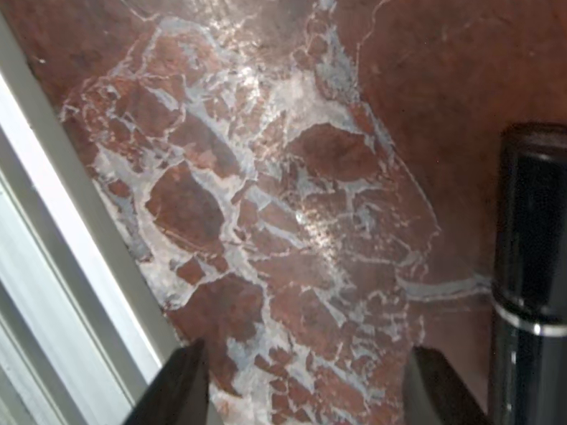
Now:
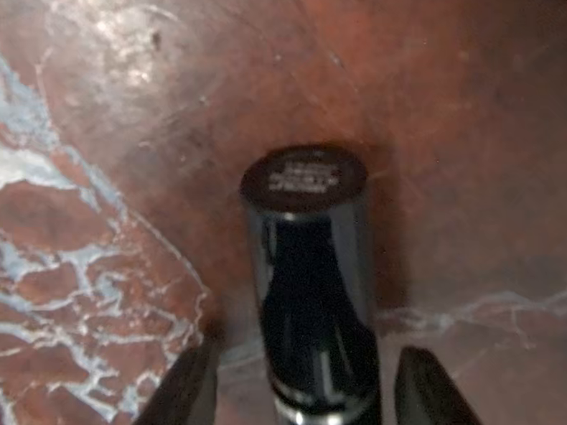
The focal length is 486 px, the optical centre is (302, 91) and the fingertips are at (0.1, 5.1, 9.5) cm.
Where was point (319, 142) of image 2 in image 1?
[553, 122]
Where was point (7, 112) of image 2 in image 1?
[329, 73]
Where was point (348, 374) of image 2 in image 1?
[566, 298]
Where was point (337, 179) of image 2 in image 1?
out of view
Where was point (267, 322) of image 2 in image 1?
[507, 246]
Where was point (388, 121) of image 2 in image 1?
out of view
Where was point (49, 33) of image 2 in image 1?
[372, 21]
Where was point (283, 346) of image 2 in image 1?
[519, 265]
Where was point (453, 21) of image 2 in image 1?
out of view
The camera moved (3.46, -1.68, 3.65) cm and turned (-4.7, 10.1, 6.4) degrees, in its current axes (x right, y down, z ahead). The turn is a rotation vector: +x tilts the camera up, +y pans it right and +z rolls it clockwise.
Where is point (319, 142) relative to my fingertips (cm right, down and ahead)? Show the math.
Same point in image 1: (553, 122)
Lens distortion: small
Without the rotation = (553, 122) rotated by (4.7, -10.1, -6.4) degrees = (452, 60)
Parallax in x = 452 - 319 = 133 px
Pixels from centre = 452 - 302 = 150 px
Depth = (focal length * move right - pixels from centre * move ahead) / parallax = (486 * 3.46 - 150 * 3.65) / 133 = (1681.56 - 547.5) / 133 = 1134.06 / 133 = 8.5 cm
Right of the camera = (x - centre x) * depth / focal length = (319 - 302) * 8.5 / 486 = 0.3 cm
Down from the camera = (y - centre y) * depth / focal length = (142 - 91) * 8.5 / 486 = 0.9 cm
Offset = (right, down, depth) - fingertips = (0.3, 0.9, 8.5) - (0.1, 5.1, 9.5) = (0.2, -4.2, -1.0) cm
Between the fingers? no
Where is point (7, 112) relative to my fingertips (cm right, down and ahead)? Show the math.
Same point in image 1: (329, 73)
Lens distortion: small
Without the rotation = (329, 73) rotated by (4.7, -10.1, -6.4) degrees = (239, 34)
Parallax in x = 239 - 7 = 232 px
Pixels from centre = 239 - 302 = -63 px
Depth = (focal length * move right - pixels from centre * move ahead) / parallax = (486 * 3.46 - (-63) * 3.65) / 232 = (1681.56 - (-229.95)) / 232 = 1911.51 / 232 = 8.2 cm
Right of the camera = (x - centre x) * depth / focal length = (7 - 302) * 8.2 / 486 = -5.0 cm
Down from the camera = (y - centre y) * depth / focal length = (112 - 91) * 8.2 / 486 = 0.4 cm
Offset = (right, down, depth) - fingertips = (-5.0, 0.4, 8.2) - (0.1, 5.1, 9.5) = (-5.1, -4.7, -1.3) cm
Between the fingers? no
